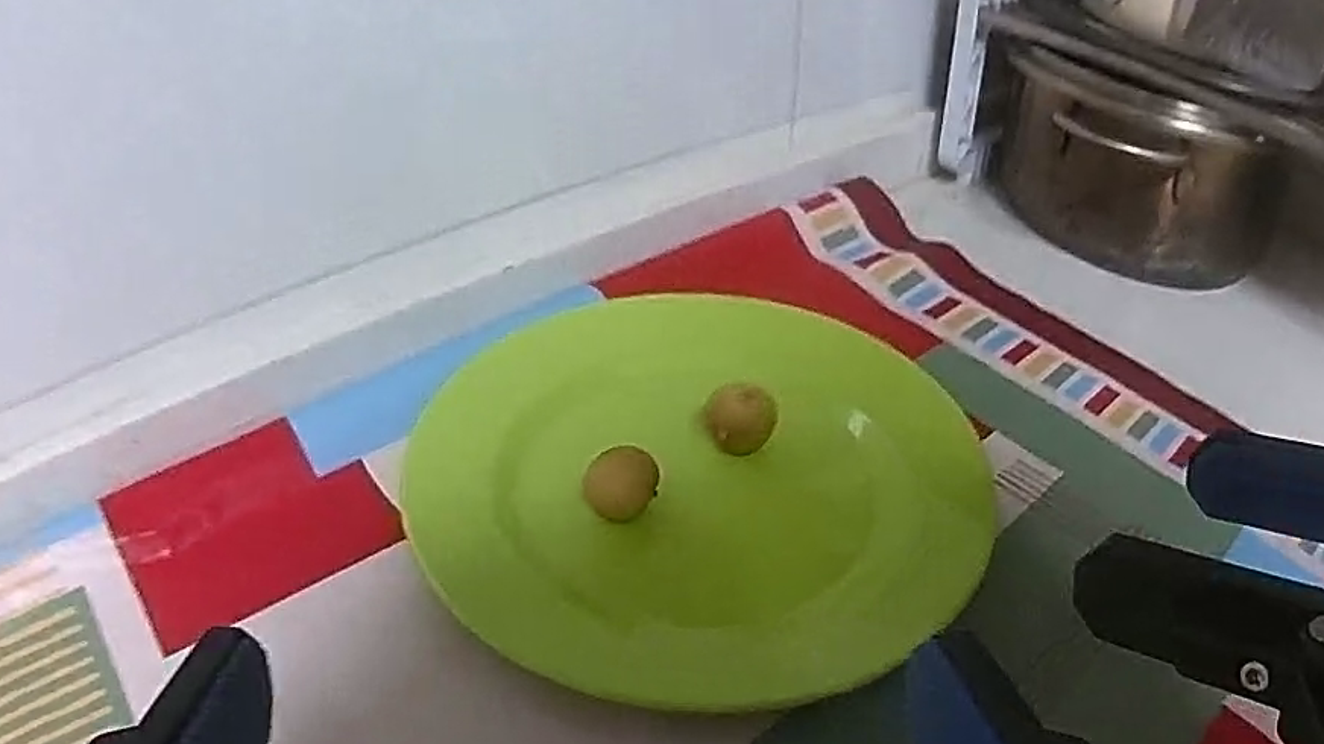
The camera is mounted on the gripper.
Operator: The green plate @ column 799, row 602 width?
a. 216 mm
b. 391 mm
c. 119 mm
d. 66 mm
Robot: a. 216 mm
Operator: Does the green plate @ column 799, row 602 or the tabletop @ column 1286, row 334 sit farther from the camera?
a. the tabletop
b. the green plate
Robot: a. the tabletop
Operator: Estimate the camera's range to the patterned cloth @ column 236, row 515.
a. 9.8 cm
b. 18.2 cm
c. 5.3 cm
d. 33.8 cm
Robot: d. 33.8 cm
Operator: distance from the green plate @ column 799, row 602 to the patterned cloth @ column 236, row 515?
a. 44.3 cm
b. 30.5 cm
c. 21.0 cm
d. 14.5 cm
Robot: c. 21.0 cm
